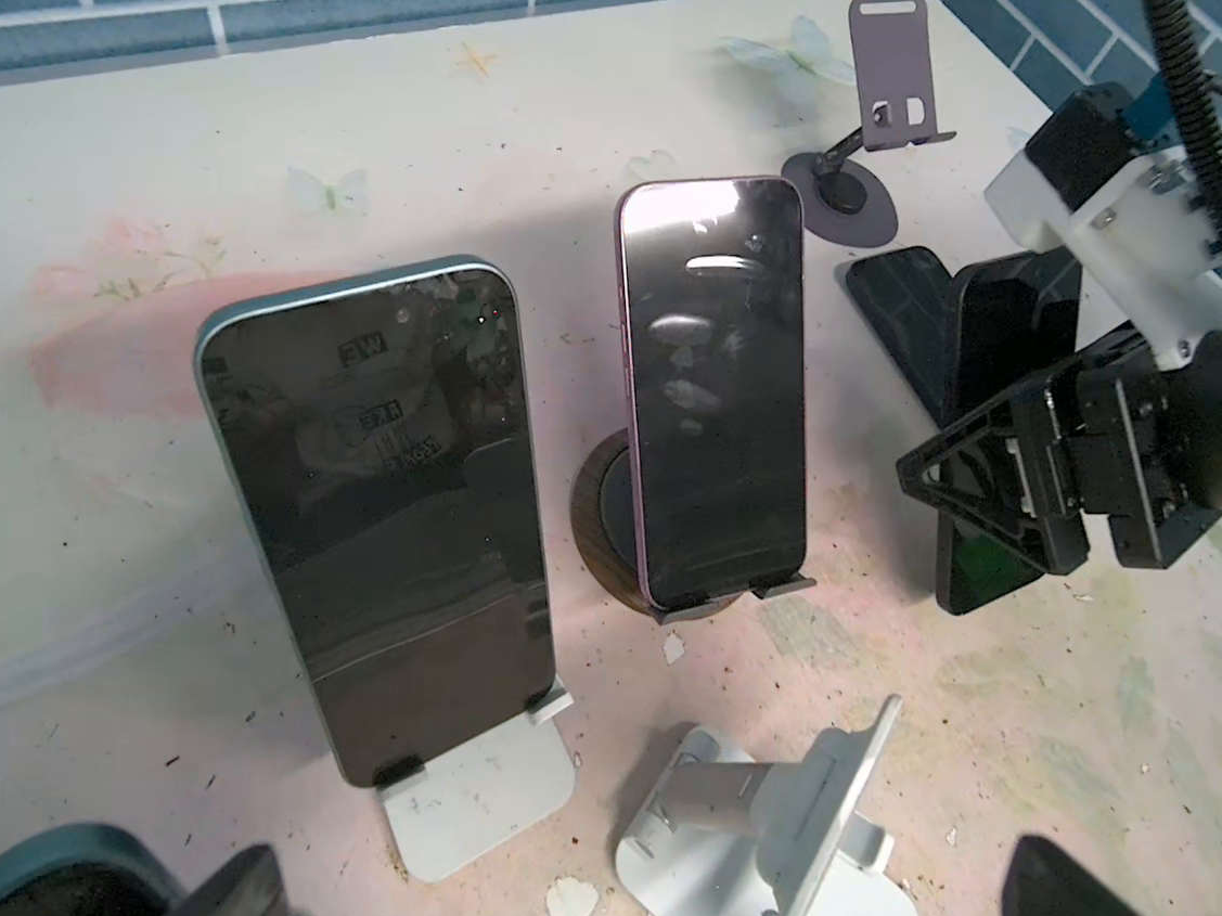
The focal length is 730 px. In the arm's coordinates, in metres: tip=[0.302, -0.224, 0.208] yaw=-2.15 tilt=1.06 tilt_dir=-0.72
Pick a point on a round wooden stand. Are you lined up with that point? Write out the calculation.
Round wooden stand: pixel (599, 517)
Going straight down, the gripper lands at: (504, 904)
Gap right in the picture: about 0.027 m
Gap up in the picture: about 0.138 m
Picture right, in the arm's axes = (cos(yaw), sin(yaw)) = (cos(-2.15), sin(-2.15)) = (-0.547, -0.837)
Picture up, in the arm's axes = (-sin(yaw), cos(yaw)) = (0.837, -0.547)
Move = gap right * picture right + gap up * picture up = 0.027 * (-0.547, -0.837) + 0.138 * (0.837, -0.547) = (0.101, -0.098) m
New position = tip + move = (0.302, -0.224) + (0.101, -0.098) = (0.403, -0.322) m
Distance to move = sqrt(0.101^2 + (-0.098)^2) = 0.141 m
Lined up (within 0.02 m)? 0.141 >= 0.02, so no
